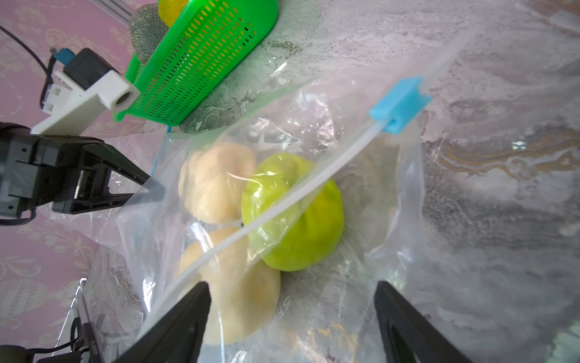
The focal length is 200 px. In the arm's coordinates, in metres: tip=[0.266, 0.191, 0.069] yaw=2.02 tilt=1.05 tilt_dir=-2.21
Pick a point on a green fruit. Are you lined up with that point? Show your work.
Green fruit: pixel (315, 221)
Spot straight below the gripper: (347, 288)
Error right in the picture ≈ 0.004 m
Error up in the picture ≈ 0.035 m
Picture right, in the arm's axes = (cos(yaw), sin(yaw)) = (cos(2.02), sin(2.02)) = (-0.434, 0.901)
Picture up, in the arm's axes = (-sin(yaw), cos(yaw)) = (-0.901, -0.434)
Move = error right × picture right + error up × picture up = 0.004 × (-0.434, 0.901) + 0.035 × (-0.901, -0.434) = (-0.033, -0.012) m
New position = tip + move = (0.266, 0.191) + (-0.033, -0.012) = (0.233, 0.179) m
Length of the move = √((-0.033)² + (-0.012)²) = 0.035 m
Lined up (within 0.02 m)? 0.035 ≥ 0.02, so no
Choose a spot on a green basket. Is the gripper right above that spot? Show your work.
Green basket: pixel (216, 32)
Spot straight below the gripper: (347, 288)
Error right in the picture ≈ -0.123 m
Error up in the picture ≈ 0.282 m
Picture right, in the arm's axes = (cos(yaw), sin(yaw)) = (cos(2.02), sin(2.02)) = (-0.434, 0.901)
Picture up, in the arm's axes = (-sin(yaw), cos(yaw)) = (-0.901, -0.434)
Move = error right × picture right + error up × picture up = -0.123 × (-0.434, 0.901) + 0.282 × (-0.901, -0.434) = (-0.201, -0.233) m
New position = tip + move = (0.266, 0.191) + (-0.201, -0.233) = (0.065, -0.042) m
Length of the move = √((-0.201)² + (-0.233)²) = 0.308 m
Lined up (within 0.02 m)? 0.308 ≥ 0.02, so no
